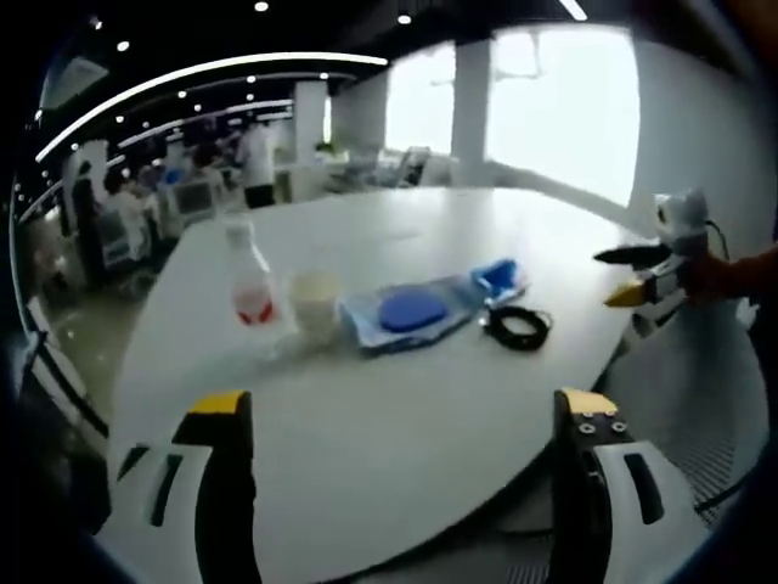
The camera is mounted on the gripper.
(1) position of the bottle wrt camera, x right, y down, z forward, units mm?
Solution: (-158, 6, 246)
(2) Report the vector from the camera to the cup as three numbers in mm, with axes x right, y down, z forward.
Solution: (-110, 5, 323)
